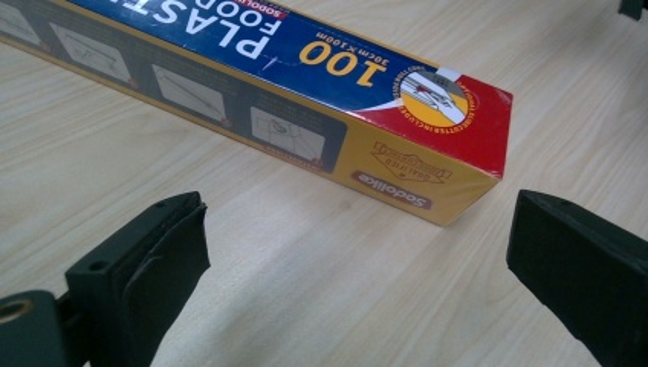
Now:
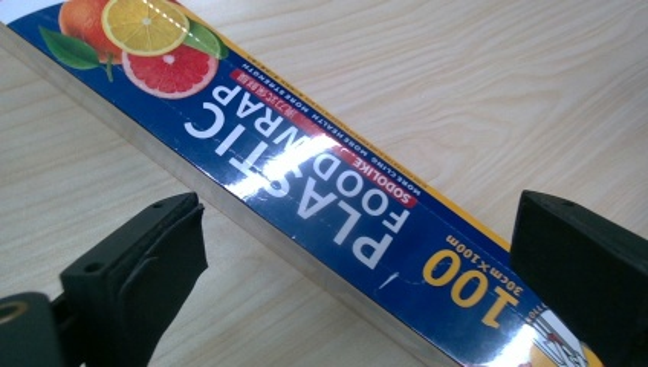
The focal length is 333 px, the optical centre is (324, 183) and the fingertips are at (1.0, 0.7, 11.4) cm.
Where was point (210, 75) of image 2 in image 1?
out of view
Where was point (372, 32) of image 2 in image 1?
out of view
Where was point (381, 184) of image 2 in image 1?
[254, 7]
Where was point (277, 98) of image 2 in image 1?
out of view
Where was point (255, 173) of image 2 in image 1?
[145, 9]
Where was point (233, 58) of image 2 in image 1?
out of view
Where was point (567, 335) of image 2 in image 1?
[434, 87]
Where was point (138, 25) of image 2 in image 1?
out of view
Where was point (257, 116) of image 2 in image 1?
out of view
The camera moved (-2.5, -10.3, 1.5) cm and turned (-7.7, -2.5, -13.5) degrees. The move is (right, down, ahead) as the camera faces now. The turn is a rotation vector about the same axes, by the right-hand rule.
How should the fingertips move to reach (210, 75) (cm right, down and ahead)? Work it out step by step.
In image 1: out of view, so can't triangulate
Depth by eye ≈ 12.2 cm
Right of the camera = (x − centre x) × depth ÷ focal length = (210 − 324) × 12.2 ÷ 333 = -4.2 cm
Down from the camera = (y − centre y) × depth ÷ focal length = (75 − 183) × 12.2 ÷ 333 = -4.0 cm
From the fingertips = (right, down, depth) − fingertips = (-4.2, -4.0, 12.2) − (1.0, 0.7, 11.4) = (-5.2, -4.7, 0.8) cm
Between the fingers? no
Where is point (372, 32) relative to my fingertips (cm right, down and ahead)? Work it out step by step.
In image 1: out of view, so can't triangulate
Depth by eye ≈ 22.0 cm
Right of the camera = (x − centre x) × depth ÷ focal length = (372 − 324) × 22.0 ÷ 333 = 3.2 cm
Down from the camera = (y − centre y) × depth ÷ focal length = (32 − 183) × 22.0 ÷ 333 = -10.0 cm
From the fingertips = (right, down, depth) − fingertips = (3.2, -10.0, 22.0) − (1.0, 0.7, 11.4) = (2.2, -10.7, 10.6) cm
Between the fingers? no
